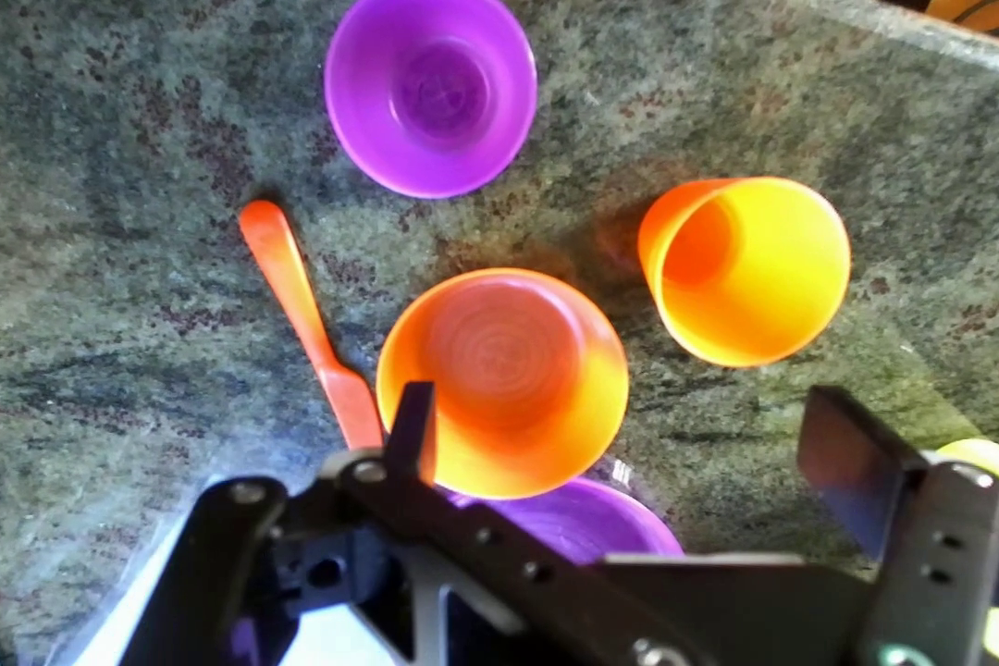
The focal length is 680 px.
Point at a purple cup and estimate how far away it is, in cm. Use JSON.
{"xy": [428, 72], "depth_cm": 31.8}
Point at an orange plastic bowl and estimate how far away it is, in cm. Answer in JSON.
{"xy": [502, 336], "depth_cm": 36.1}
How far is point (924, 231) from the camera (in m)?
0.348
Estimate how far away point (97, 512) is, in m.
0.397
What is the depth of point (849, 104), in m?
0.328
